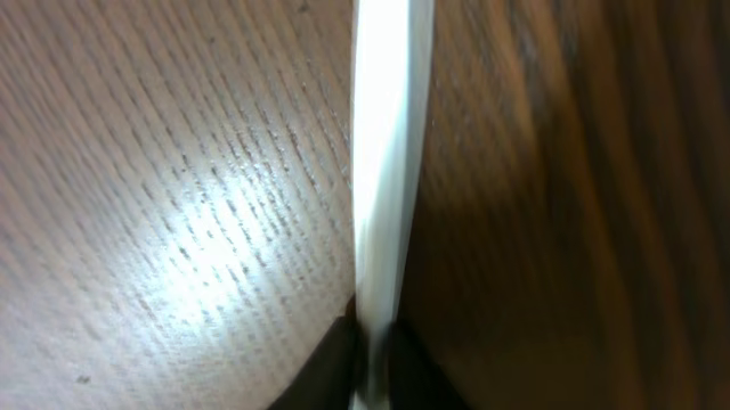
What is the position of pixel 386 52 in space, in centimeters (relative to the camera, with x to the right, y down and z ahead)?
(0.4, -3.2, 7.8)

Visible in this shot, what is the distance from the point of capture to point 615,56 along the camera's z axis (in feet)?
0.252

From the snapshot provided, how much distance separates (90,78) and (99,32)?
1.1 centimetres

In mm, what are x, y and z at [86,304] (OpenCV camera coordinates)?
(-78, 27, 101)

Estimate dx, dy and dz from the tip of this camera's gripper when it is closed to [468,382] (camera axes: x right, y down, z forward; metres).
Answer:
(0.028, 0.014, 0.004)

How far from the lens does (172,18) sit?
0.081m

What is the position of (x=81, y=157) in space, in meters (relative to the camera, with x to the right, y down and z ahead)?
(-0.071, -0.012, 0.090)

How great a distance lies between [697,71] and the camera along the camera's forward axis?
3.01 inches

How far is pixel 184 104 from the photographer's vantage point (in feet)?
0.280

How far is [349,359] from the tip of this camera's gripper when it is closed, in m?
0.015

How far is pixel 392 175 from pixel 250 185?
0.034m

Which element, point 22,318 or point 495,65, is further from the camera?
point 22,318

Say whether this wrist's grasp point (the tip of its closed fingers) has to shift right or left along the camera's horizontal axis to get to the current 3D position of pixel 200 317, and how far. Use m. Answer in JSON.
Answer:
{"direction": "left", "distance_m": 0.044}

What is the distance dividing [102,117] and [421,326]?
0.094 meters

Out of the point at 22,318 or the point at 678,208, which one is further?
the point at 22,318

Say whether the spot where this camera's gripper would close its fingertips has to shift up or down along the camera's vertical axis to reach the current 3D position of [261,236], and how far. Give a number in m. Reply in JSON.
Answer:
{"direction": "up", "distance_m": 0.026}

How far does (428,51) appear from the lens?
77 mm

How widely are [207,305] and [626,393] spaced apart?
11.4 cm

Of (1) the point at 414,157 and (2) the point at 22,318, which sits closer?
(1) the point at 414,157

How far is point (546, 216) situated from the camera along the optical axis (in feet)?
0.283

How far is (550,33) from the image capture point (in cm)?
7.6

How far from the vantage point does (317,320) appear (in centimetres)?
9.8

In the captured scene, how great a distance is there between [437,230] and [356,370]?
41 mm

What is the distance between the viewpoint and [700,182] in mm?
82

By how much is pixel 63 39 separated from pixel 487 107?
0.318ft
